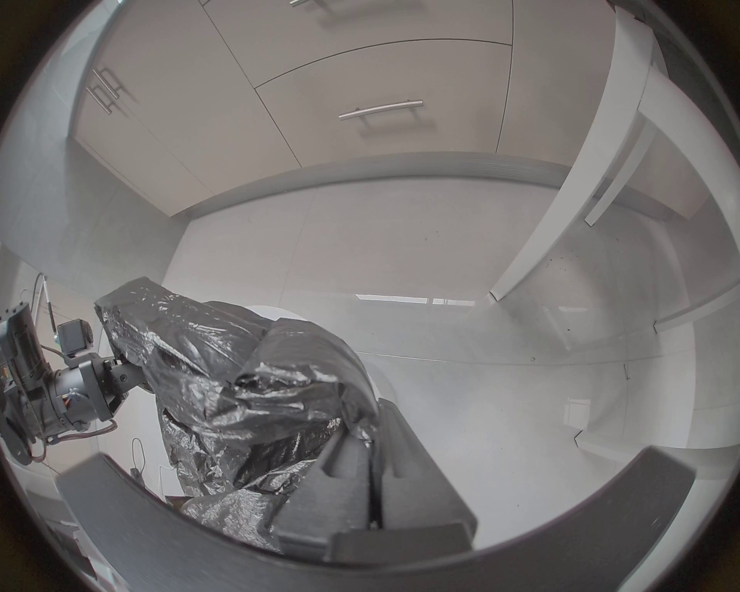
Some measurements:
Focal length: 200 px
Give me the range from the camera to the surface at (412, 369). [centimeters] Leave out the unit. 33.4
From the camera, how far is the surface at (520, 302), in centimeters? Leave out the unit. 32.2
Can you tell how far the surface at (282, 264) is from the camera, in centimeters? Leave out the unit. 48.1
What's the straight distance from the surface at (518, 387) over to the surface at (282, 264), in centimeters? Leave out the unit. 57.6
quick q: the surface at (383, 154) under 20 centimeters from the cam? No
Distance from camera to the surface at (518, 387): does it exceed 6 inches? Yes
